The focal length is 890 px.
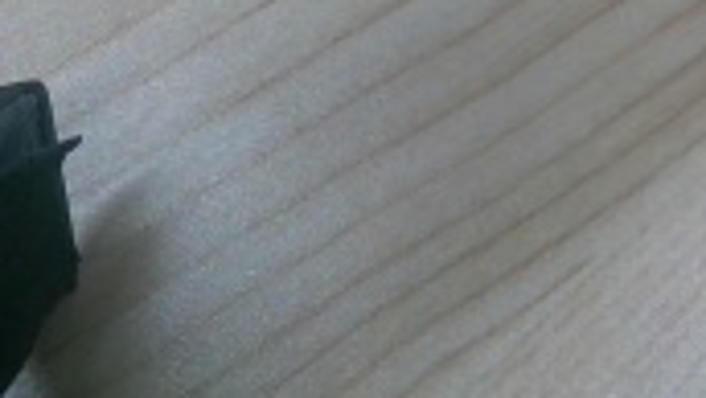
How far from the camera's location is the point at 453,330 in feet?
0.340

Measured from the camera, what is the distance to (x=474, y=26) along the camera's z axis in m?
0.114

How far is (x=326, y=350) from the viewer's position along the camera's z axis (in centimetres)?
10.4

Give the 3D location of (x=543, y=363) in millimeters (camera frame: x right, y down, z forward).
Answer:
(22, 19, 102)

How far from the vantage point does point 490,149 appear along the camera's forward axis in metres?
0.110

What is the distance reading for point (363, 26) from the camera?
116 mm

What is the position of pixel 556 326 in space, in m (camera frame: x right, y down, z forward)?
(0.024, 0.015, 0.103)

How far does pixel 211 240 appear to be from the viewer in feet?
0.358

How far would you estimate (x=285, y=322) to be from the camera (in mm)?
106

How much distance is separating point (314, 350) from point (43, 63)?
0.051m

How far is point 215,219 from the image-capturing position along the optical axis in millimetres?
110

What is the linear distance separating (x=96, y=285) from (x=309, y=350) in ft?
0.087

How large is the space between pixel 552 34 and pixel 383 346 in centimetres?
4.5

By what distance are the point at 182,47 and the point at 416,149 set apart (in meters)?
0.033

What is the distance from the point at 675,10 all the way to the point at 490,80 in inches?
1.06

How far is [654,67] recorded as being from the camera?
111 millimetres

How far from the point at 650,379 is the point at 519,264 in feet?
0.065

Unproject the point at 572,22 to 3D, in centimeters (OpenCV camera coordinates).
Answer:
(2.9, -2.3, 11.4)
